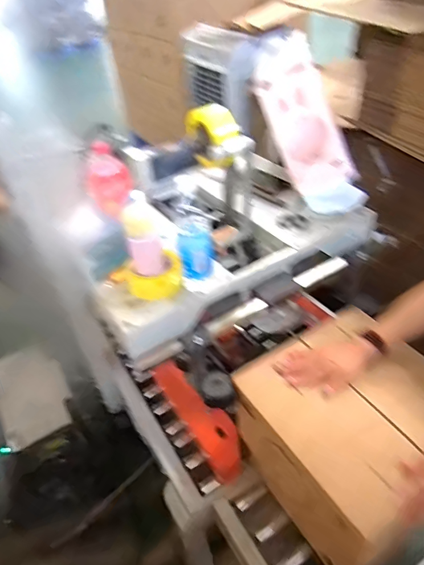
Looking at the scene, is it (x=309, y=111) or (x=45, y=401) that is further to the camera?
(x=45, y=401)

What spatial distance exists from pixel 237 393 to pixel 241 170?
50.9cm

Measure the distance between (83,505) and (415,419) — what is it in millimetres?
1143

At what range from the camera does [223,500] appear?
95.1 centimetres

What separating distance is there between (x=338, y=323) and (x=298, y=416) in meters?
0.22

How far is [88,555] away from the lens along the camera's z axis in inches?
53.10

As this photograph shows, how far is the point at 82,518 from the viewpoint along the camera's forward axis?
55.03 inches

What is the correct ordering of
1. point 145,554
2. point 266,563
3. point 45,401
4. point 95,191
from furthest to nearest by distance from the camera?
point 145,554 → point 45,401 → point 95,191 → point 266,563

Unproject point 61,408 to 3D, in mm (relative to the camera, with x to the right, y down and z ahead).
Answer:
(-400, 335, 1126)

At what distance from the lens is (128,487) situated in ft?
4.71

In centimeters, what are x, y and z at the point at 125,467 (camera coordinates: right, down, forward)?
(-29.9, 64.1, 146.6)

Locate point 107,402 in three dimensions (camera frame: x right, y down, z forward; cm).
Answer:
(-31.2, 36.0, 126.9)

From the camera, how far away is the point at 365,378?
844 mm

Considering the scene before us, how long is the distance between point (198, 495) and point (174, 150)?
93.3cm

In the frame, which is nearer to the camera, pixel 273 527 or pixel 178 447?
pixel 273 527

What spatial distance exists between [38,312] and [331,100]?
5.281ft

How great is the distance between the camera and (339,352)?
0.85 m

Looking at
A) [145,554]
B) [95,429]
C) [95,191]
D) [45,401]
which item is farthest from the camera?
[95,429]

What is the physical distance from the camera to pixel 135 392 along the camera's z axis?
1150mm

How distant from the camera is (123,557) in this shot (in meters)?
1.33

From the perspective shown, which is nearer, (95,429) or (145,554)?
(145,554)

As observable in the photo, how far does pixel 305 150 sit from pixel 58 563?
1.45m

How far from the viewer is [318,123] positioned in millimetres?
1036
